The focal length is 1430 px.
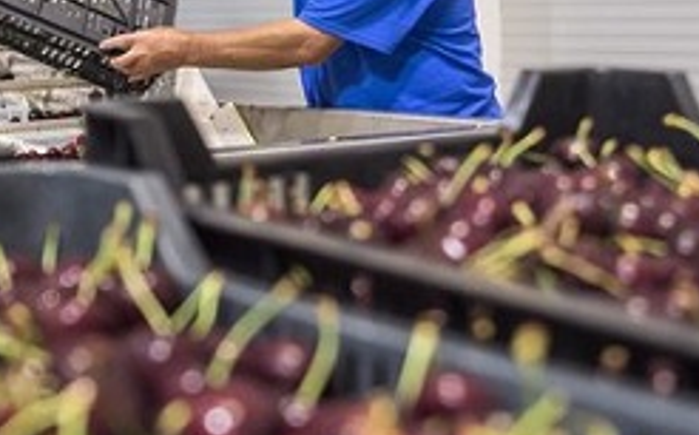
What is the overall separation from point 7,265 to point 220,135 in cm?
250

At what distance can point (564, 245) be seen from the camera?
1.37 meters

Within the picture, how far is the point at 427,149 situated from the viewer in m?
2.00

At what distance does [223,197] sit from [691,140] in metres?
0.72

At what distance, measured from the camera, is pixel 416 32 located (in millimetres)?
3421

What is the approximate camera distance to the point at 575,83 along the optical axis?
2087 mm

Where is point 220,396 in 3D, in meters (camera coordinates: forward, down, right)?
(0.95, 0.12, -0.09)

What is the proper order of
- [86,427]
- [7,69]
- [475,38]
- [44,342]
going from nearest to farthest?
[86,427] → [44,342] → [475,38] → [7,69]

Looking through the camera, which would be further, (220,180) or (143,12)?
(143,12)

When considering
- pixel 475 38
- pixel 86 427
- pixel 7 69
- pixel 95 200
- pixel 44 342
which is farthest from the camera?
pixel 7 69

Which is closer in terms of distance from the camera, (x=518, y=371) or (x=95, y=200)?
(x=518, y=371)

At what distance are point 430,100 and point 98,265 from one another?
219cm

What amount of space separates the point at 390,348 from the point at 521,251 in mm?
276

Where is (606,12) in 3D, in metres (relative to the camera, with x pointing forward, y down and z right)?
(4.61, -0.64, 0.80)

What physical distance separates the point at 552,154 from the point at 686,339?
105cm

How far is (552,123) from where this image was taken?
81.5 inches

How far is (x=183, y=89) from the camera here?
4.40 m

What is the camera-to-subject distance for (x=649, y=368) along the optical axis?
1.02 meters

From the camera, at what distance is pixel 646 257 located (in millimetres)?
1374

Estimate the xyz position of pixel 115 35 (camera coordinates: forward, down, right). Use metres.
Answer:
(3.61, -0.47, -0.60)

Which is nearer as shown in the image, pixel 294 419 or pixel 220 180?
pixel 294 419

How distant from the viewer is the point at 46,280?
131cm

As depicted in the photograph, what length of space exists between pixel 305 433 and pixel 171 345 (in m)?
0.18
